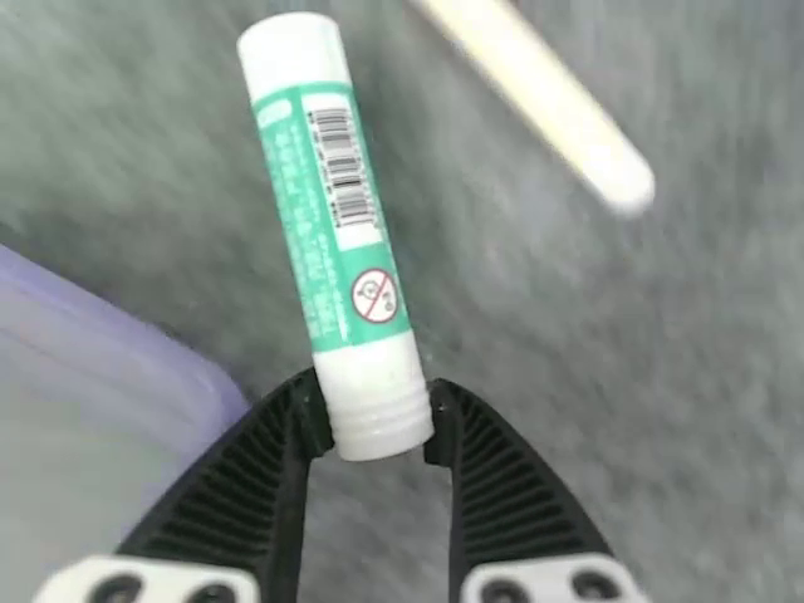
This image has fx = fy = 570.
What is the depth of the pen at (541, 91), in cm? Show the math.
Actual size ≈ 1.4 cm
Edges: (518, 114), (566, 68)
Size in pixels = √((566 - 518)² + (114 - 68)²) = 66 px
Depth = focal length × actual size / size in pixels = 570 × 1.4 / 66 = 12.1 cm
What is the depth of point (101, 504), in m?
0.14
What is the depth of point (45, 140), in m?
0.12
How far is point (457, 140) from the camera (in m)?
0.12
